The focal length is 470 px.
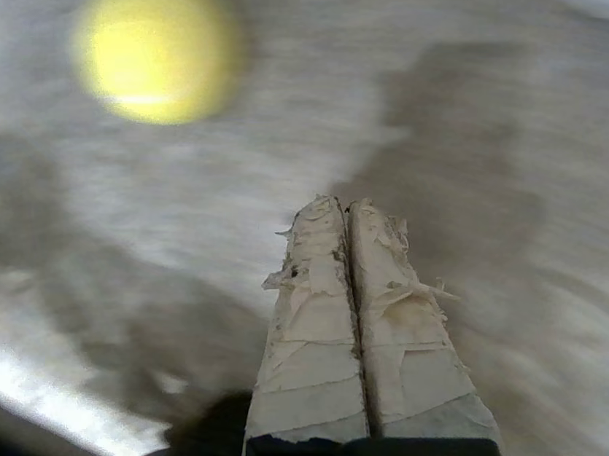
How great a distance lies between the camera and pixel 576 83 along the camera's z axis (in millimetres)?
189

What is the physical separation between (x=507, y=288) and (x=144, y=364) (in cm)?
38.1

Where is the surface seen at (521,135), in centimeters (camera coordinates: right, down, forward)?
(9.6, -4.1, 20.9)

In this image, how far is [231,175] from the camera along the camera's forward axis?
0.285 m

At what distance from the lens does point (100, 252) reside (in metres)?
0.386

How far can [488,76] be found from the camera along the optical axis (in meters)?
0.200

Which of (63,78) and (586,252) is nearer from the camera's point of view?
(586,252)

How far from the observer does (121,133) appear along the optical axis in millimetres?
297

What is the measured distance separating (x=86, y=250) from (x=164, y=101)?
246mm

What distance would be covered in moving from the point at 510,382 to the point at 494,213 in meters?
0.135

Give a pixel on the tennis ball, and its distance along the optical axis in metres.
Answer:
(155, 48), 0.185 metres

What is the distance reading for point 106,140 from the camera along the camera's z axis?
30.5 cm

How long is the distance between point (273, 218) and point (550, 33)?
174 mm

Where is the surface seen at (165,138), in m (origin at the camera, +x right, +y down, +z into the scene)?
(-0.085, -0.054, 0.287)

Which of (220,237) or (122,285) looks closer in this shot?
(220,237)

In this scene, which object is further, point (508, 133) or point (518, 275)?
point (518, 275)

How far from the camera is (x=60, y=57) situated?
27.8cm

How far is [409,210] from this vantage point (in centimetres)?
25.4
